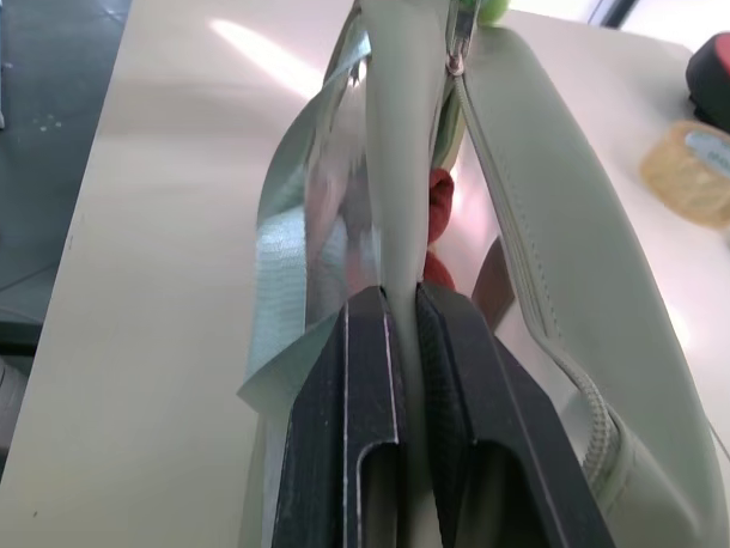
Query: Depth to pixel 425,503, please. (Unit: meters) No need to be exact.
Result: Somewhere near 0.07 m.
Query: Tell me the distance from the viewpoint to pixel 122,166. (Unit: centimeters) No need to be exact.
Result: Looks like 31 cm.
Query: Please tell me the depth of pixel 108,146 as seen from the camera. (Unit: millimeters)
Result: Close to 321 mm.
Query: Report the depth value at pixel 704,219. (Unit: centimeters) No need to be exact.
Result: It's about 47 cm away.
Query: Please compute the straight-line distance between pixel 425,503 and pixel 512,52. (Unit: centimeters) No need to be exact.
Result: Somewhere around 13 cm.
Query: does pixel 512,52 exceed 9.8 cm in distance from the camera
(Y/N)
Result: Y
